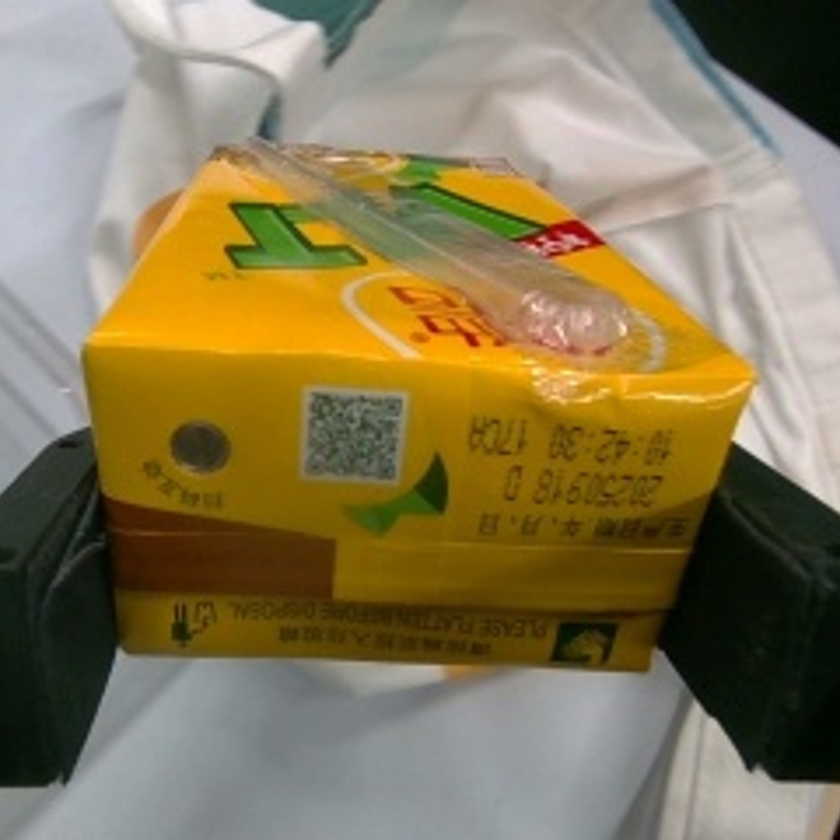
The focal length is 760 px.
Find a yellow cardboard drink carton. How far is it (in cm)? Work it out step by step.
Location: (407, 491)
Edges: (91, 398), (738, 419)
Apparent size = sqrt((738 - 91)^2 + (419 - 398)^2) = 647 px
True size ≈ 6.1 cm
Distance from the camera = focal length * true size / apparent size = 760 * 6.1 / 647 = 7.2 cm
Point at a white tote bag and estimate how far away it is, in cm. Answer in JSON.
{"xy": [572, 89], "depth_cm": 32.2}
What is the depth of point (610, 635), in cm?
8.2
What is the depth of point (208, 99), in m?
0.278
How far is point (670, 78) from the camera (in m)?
0.321
